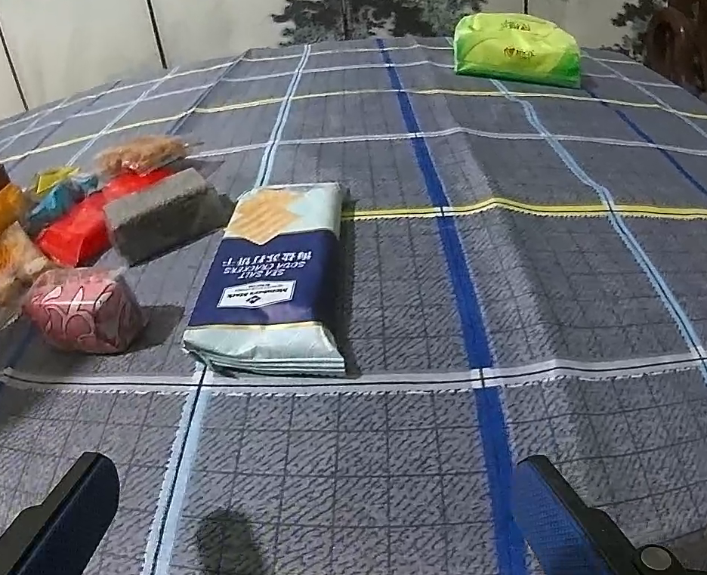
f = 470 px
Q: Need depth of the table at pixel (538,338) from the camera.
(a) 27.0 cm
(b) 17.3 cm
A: (b)
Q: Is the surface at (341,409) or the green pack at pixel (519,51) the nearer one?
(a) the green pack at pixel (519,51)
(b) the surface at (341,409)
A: (b)
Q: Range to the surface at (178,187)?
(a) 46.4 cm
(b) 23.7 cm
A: (b)
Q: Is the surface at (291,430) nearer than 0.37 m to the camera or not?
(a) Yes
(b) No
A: (a)
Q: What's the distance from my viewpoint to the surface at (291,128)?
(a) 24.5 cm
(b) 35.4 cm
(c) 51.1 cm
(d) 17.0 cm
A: (b)
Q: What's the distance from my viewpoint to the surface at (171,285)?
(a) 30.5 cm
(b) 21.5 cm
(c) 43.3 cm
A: (b)
